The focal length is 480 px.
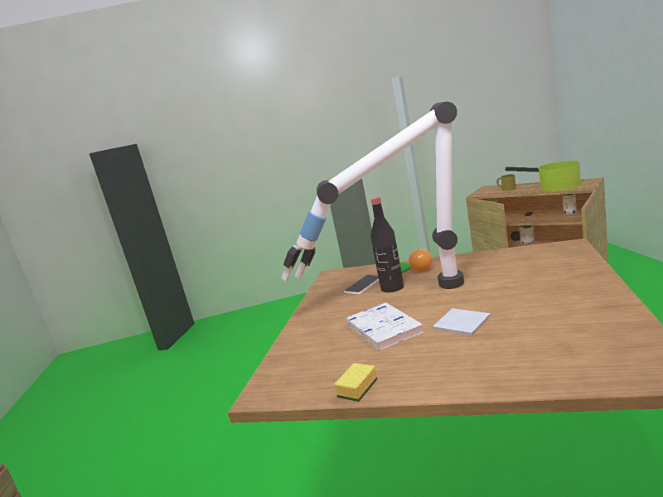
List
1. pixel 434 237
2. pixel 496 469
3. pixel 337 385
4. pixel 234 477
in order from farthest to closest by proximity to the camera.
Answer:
pixel 234 477
pixel 496 469
pixel 434 237
pixel 337 385

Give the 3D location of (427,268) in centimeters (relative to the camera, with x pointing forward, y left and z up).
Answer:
(161.3, -32.3, -6.8)

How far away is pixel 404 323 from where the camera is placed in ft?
4.081

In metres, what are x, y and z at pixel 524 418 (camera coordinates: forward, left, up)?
(2.141, -0.862, -0.762)

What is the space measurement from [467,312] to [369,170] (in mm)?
467

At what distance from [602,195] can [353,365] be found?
206.7 centimetres

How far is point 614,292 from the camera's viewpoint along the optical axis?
1212 millimetres

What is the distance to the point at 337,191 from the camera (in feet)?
4.324

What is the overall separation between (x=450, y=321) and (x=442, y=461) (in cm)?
105.6

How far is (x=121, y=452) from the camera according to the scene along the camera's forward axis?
8.317 feet

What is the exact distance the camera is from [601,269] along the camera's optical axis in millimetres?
1354

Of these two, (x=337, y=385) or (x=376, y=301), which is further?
(x=376, y=301)

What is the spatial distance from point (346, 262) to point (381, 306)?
1513 mm

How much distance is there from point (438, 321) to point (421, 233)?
5.644 ft

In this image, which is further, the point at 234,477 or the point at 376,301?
the point at 234,477

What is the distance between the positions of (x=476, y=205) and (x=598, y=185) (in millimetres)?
606

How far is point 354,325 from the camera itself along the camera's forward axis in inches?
51.29

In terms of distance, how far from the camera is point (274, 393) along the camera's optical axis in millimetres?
1101

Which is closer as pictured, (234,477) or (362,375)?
(362,375)

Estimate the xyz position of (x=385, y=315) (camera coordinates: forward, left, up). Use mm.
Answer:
(1314, -149, -183)

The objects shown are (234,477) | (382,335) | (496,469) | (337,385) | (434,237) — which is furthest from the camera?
(234,477)

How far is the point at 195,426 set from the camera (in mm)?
2624

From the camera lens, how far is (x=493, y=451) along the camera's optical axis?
1993mm
